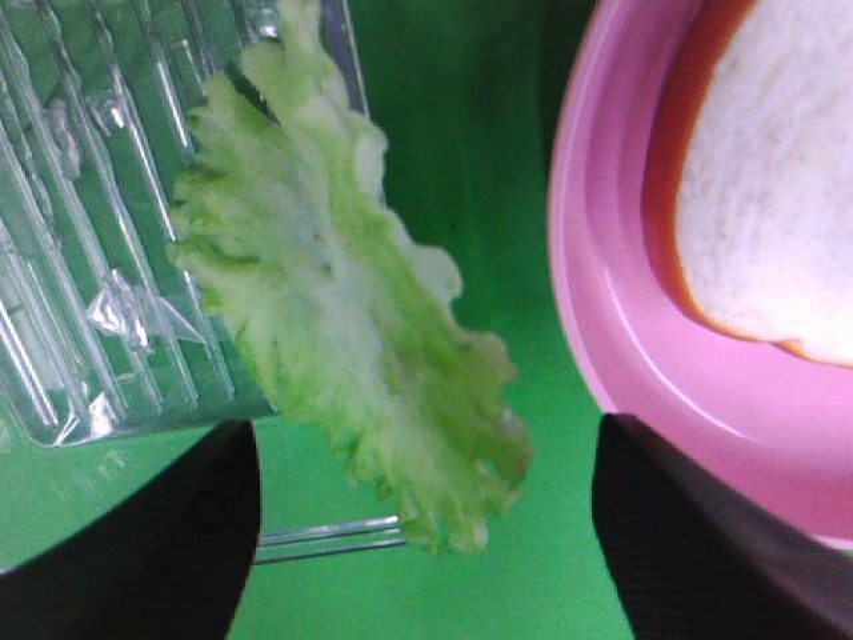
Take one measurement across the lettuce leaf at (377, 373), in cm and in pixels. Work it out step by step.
True size ≈ 12.1 cm
Edges: (216, 75), (474, 551)
Size in the image = √((474 - 216)² + (551 - 75)²) = 541 px
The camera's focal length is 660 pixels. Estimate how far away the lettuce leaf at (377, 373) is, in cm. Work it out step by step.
Depth = focal length · true size / size in the image = 660 · 12.1 / 541 = 14.8 cm
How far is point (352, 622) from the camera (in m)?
0.240
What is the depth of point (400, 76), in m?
0.159
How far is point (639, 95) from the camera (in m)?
0.148
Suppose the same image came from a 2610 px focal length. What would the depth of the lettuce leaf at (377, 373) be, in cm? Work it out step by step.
Depth = focal length · true size / size in the image = 2610 · 12.1 / 541 = 58.4 cm
